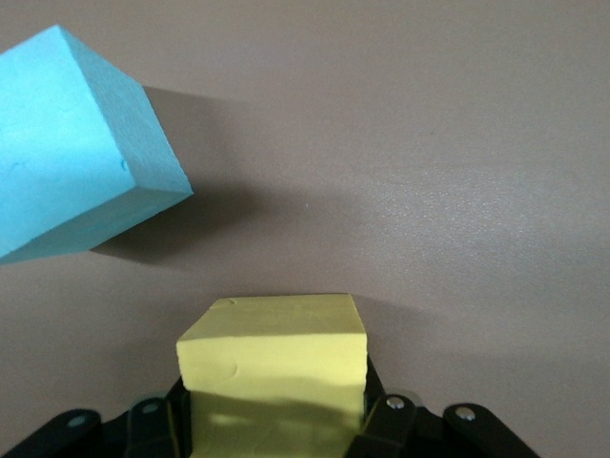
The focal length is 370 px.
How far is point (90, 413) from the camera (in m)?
0.107
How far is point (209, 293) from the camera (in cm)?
18.0
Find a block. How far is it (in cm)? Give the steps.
Position in the image: (274, 366)
Opposite edges: (182, 375), (365, 375)
Span in pixels = 365 - 182 = 183 px
Physical span ≈ 6.0 cm
Depth = focal length × physical span / span in pixels = 370 × 6.0 / 183 = 12.1 cm
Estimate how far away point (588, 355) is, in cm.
17.7
